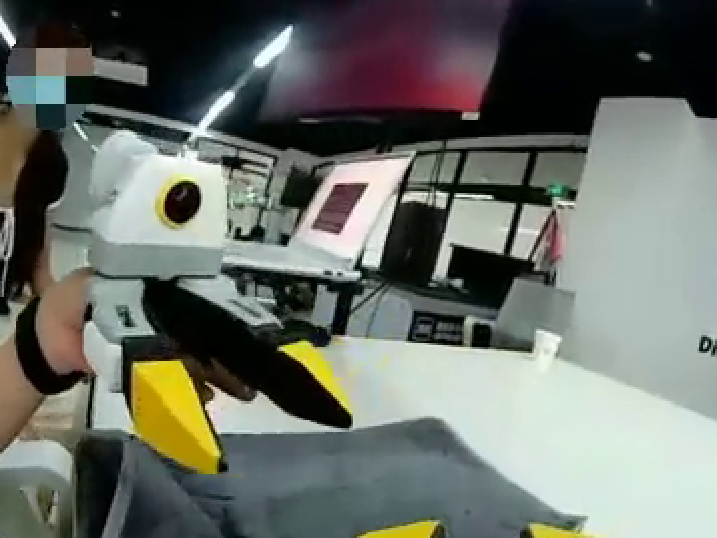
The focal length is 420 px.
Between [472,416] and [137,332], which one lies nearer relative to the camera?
[137,332]

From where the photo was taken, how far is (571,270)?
8.972 feet

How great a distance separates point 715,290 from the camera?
1.916 metres

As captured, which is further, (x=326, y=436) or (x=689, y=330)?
(x=689, y=330)

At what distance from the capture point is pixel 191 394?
13.5cm

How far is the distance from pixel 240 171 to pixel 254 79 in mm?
2015

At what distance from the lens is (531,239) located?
3.862 meters

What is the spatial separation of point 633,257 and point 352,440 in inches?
107.71

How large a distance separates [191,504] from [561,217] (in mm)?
3222

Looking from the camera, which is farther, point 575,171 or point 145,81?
point 145,81

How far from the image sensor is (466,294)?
9.977 ft

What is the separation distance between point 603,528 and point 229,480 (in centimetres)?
30.0

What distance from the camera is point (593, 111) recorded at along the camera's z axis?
3.021 metres

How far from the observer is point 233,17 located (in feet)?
10.727

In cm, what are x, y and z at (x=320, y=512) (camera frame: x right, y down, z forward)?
(-3.3, 15.5, 24.4)

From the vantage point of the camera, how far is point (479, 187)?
454.9 centimetres

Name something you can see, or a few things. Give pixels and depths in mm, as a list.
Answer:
- white table (707, 474): 378 mm
- cup (551, 346): 986 mm
- towel (266, 534): 202 mm

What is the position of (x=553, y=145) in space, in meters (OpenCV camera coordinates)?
(1.856, -1.299, 3.798)
